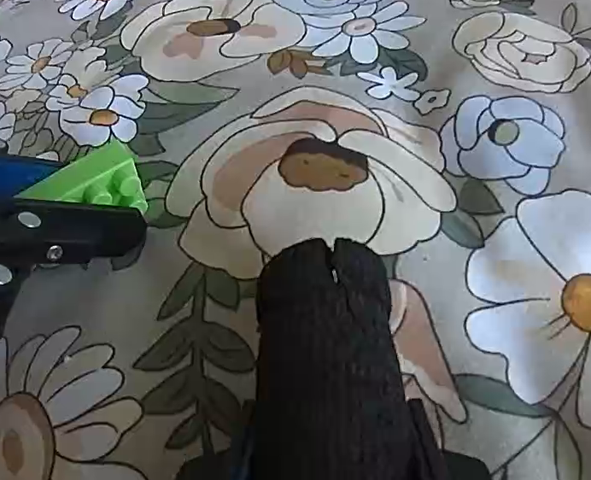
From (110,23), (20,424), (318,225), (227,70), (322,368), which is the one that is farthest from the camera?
(110,23)

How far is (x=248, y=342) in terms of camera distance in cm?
13.6

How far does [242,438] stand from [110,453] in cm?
4.4

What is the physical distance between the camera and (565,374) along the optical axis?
12.4 cm

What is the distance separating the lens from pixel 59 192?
0.511 feet

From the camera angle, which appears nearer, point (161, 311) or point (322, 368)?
point (322, 368)

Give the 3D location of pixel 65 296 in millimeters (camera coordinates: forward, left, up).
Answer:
(153, 72, -16)

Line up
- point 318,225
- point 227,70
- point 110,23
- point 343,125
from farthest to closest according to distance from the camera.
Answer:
point 110,23
point 227,70
point 343,125
point 318,225

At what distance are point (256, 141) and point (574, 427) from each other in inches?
5.35

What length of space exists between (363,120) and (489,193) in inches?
2.11

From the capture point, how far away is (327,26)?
23.3 centimetres

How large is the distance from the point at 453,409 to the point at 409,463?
0.039 m

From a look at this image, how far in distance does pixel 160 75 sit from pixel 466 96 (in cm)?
12.7

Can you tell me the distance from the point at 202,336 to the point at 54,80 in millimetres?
159

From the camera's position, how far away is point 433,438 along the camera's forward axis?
91 mm

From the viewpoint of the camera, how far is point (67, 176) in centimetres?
16.0

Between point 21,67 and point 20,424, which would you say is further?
point 21,67

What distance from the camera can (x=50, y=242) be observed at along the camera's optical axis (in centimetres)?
13.5

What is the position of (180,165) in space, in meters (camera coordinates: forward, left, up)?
(0.179, 0.040, 0.026)

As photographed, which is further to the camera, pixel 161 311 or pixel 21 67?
pixel 21 67

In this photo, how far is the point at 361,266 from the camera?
11.1 centimetres

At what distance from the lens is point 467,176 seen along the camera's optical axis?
169 millimetres

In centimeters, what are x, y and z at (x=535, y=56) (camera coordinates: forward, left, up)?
(20.5, -10.4, 8.3)
